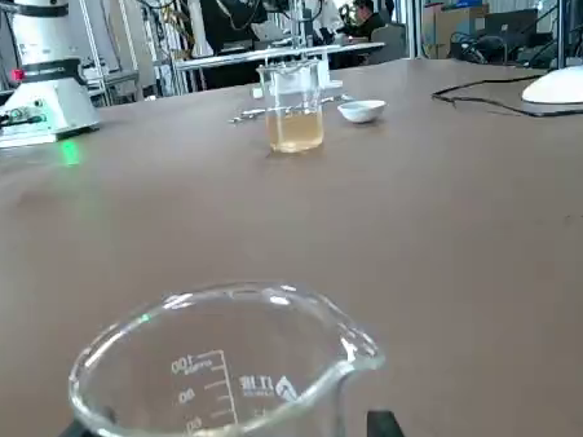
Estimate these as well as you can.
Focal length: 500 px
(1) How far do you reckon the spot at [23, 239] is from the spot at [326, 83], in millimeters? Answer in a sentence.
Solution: In the real scene, the spot at [23, 239] and the spot at [326, 83] are separated by 945 mm, point to point.
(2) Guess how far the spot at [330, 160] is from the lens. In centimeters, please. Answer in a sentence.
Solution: The distance from the camera to the spot at [330, 160] is 55.4 cm.
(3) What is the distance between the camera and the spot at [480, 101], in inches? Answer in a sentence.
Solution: The depth of the spot at [480, 101] is 30.3 in.
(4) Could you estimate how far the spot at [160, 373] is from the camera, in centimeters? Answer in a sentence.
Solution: The z-distance from the camera to the spot at [160, 373] is 12.5 cm.
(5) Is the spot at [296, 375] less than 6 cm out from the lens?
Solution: no
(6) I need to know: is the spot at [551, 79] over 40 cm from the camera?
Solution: yes
